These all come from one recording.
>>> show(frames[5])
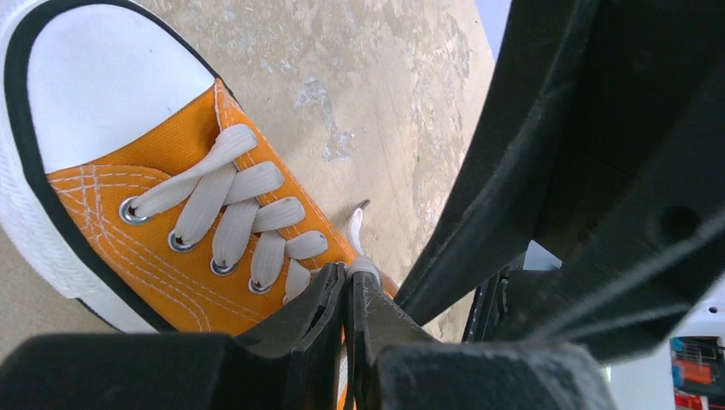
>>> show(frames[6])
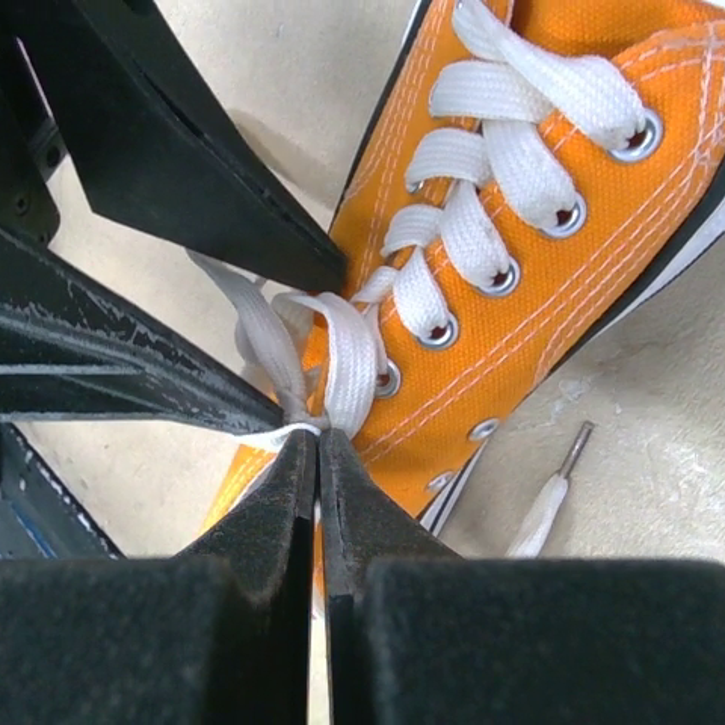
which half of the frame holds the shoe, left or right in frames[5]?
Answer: left
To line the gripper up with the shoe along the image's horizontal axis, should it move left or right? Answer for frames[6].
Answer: right
